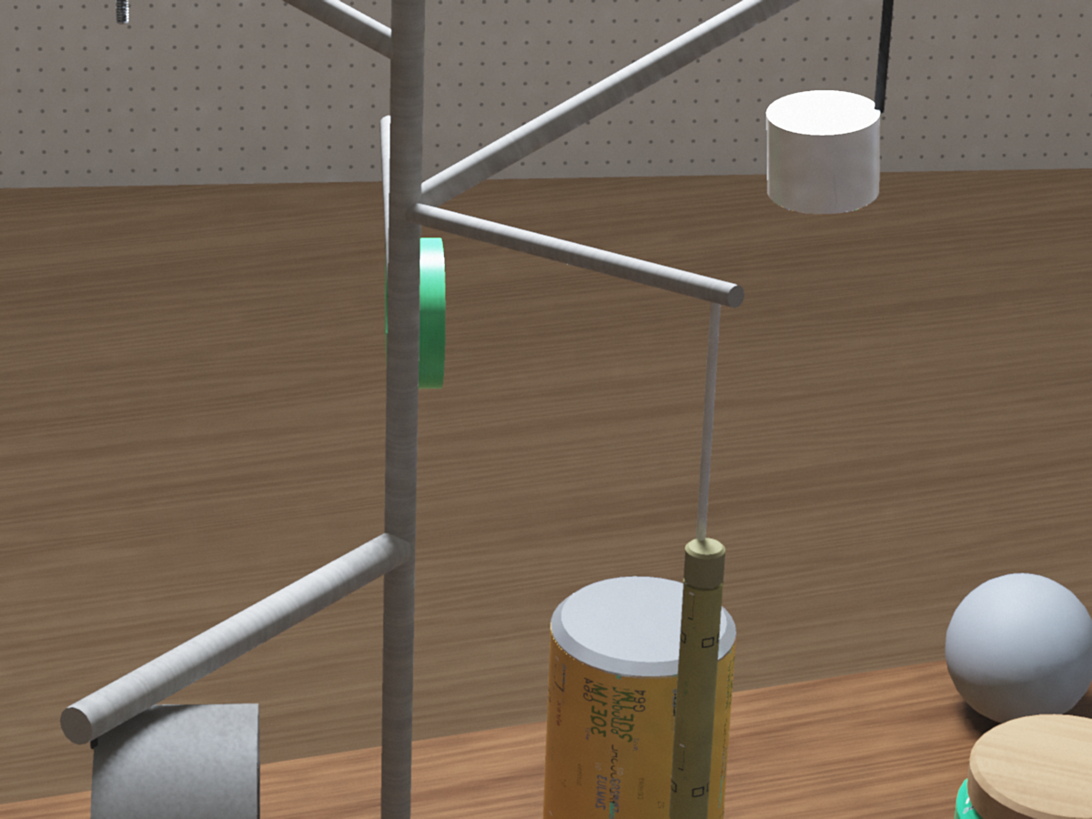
**Question:** Determine whether the point at (735, 618) or the cap at (823, 152) is closer to the camera.
**Answer:** The cap at (823, 152).

**Question:** Which has more distance from the camera: the point at (742, 682) or the ball at (1020, 648)?
**Answer:** The point at (742, 682).

**Question:** Kindly provide the distance between the cap at (823, 152) and the ball at (1020, 648). Round it.
**Answer:** Approx. 0.4 meters.

**Question:** Please determine whether the point at (1020, 770) is closer to the camera than the point at (701, 487). Write 1 for yes and 0 for no.
**Answer:** 0

**Question:** Can you measure the point at (701, 487) to the point at (292, 501)? Round it.
**Answer:** Approx. 2.2 meters.

